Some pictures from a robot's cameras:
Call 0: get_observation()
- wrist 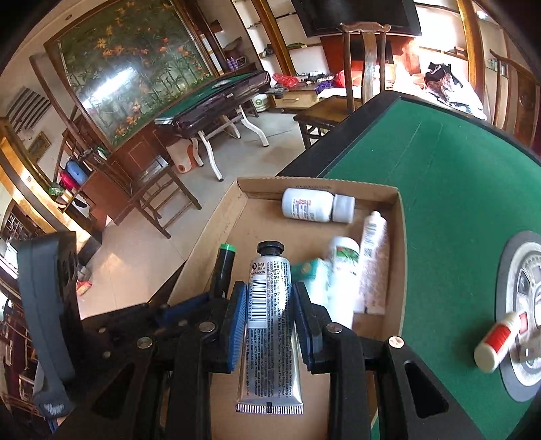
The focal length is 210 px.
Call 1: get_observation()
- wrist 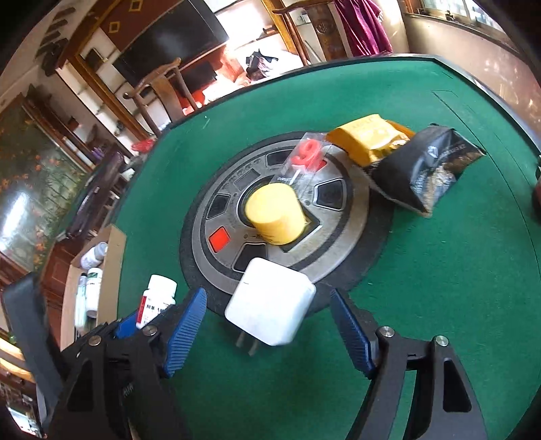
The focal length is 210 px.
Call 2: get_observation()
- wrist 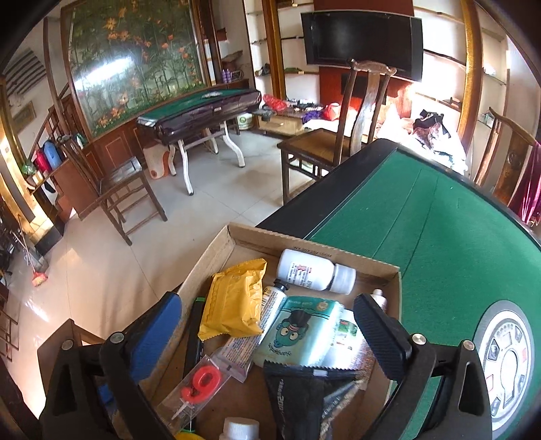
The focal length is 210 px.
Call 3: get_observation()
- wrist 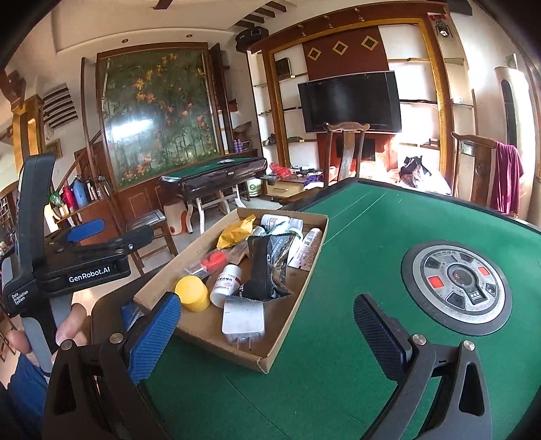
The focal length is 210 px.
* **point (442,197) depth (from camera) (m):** 0.47
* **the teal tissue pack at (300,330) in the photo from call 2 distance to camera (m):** 0.15
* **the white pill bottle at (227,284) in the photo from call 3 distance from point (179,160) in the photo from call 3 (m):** 3.06
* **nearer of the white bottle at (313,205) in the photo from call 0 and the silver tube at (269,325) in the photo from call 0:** silver tube
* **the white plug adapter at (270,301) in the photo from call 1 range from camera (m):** 0.12
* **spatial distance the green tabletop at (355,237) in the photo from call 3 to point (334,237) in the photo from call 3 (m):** 0.04
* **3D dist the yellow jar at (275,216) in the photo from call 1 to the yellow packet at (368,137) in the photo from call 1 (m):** 0.12
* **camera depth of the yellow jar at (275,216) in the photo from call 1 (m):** 0.15
